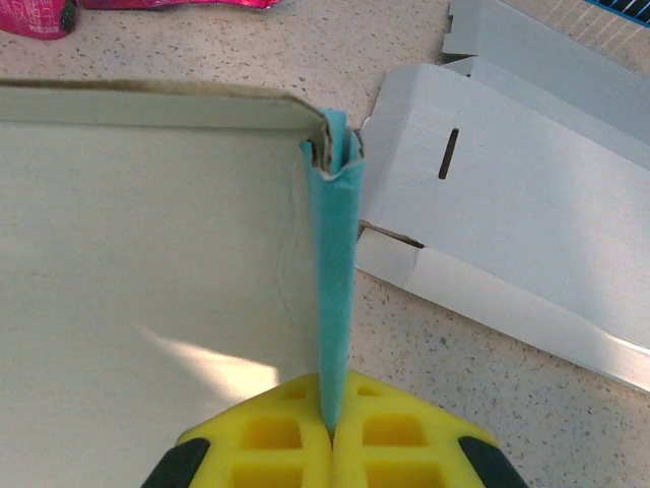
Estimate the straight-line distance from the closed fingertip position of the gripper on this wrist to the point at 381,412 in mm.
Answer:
23

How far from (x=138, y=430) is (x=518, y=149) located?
0.255 meters

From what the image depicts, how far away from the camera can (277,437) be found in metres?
0.073

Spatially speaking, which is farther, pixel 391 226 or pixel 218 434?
pixel 391 226

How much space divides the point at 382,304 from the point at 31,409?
160 mm

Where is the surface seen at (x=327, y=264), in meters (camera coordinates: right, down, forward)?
(0.000, 0.003, 0.060)

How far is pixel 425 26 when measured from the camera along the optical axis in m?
0.334

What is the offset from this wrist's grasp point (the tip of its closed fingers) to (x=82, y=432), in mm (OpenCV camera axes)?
(-89, 32, 49)

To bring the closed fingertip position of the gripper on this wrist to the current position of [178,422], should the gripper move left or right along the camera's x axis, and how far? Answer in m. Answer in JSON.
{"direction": "left", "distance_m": 0.055}

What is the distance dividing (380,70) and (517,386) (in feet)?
0.766

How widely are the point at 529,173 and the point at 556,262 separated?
0.191ft

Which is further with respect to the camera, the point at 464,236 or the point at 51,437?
the point at 464,236

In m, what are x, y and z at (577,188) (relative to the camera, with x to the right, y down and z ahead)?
(0.162, -0.038, 0.254)

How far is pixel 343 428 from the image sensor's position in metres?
0.066

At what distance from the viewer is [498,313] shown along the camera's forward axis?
22.3 centimetres

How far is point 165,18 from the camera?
0.258 m

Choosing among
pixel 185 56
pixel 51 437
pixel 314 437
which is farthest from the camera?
pixel 185 56

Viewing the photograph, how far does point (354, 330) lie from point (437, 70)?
17.9cm

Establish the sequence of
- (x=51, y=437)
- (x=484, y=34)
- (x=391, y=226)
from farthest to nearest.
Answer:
1. (x=484, y=34)
2. (x=391, y=226)
3. (x=51, y=437)

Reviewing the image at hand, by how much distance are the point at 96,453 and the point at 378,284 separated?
5.89 inches

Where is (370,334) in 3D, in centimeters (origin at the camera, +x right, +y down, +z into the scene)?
(2.3, 4.6, 21.2)

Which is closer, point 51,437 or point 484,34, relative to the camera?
point 51,437

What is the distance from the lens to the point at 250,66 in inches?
10.31

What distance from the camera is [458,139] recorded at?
24.5cm

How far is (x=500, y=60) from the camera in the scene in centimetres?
28.6

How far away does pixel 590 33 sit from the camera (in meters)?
0.410

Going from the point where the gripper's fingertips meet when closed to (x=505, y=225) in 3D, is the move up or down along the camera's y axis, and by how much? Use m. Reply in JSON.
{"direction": "up", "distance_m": 0.048}
